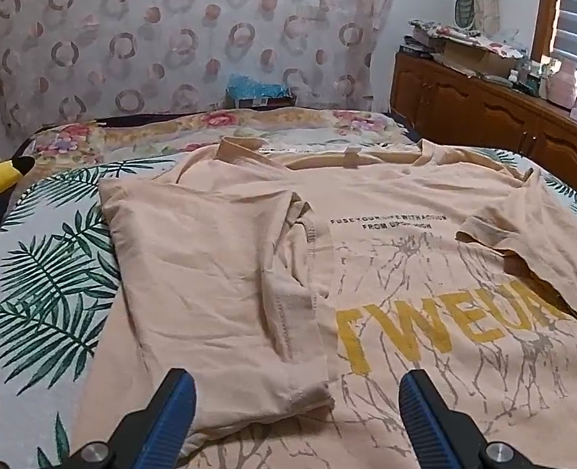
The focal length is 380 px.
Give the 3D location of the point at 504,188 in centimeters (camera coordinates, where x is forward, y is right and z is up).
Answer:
(37.8, 24.0, 5.7)

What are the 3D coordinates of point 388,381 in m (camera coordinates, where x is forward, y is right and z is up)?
(0.176, 0.050, -0.072)

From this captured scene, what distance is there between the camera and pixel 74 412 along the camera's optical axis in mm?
149

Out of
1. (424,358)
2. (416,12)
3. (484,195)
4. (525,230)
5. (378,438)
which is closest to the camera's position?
(378,438)

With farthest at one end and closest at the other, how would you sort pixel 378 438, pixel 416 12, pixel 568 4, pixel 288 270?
pixel 416 12 > pixel 568 4 > pixel 288 270 > pixel 378 438

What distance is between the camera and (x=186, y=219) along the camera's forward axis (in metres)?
0.277

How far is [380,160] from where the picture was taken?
1.343 ft

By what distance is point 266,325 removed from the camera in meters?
0.205

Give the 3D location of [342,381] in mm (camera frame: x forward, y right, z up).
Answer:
(176, 26, -71)

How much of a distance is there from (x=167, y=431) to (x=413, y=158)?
1.310 feet

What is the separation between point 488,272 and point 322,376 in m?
0.167

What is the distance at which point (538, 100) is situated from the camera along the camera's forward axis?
1395 millimetres

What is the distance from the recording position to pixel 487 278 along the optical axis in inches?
9.78

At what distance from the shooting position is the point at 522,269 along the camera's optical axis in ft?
0.852

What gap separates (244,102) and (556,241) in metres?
1.809

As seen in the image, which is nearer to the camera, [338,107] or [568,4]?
[568,4]

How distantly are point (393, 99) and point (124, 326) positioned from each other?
2421 mm

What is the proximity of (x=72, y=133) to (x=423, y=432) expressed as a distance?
1.407m

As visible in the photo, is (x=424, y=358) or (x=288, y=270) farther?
(x=288, y=270)

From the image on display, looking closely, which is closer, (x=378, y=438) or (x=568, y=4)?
(x=378, y=438)

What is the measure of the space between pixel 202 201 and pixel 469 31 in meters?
2.236

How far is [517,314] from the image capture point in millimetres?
219

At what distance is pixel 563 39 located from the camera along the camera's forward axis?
142.8 cm
